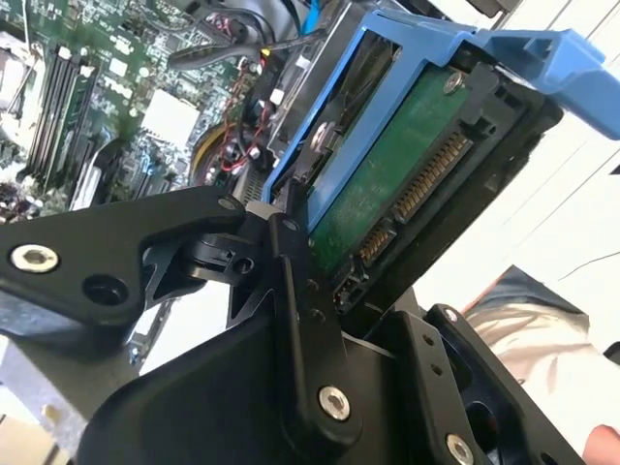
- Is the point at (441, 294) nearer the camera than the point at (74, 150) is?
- No
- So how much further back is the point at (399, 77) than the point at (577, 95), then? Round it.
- About 2 inches further away.
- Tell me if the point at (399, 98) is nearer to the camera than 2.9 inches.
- No
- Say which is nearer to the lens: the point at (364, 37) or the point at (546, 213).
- Going with the point at (364, 37).
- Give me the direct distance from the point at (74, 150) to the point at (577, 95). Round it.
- Around 17 inches, point to point.
